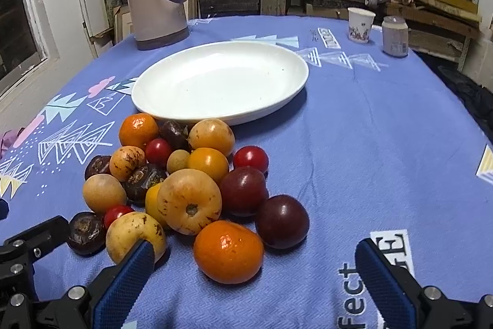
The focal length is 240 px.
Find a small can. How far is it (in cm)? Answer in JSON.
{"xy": [395, 27], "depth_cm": 40.8}
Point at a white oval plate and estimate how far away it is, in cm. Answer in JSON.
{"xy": [236, 82], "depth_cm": 35.5}
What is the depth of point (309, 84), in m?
0.356
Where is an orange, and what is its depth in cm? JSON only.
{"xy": [227, 251], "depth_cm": 14.3}
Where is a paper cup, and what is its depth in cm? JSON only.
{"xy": [360, 20], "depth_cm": 47.1}
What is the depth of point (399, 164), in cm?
23.2
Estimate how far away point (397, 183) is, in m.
0.215
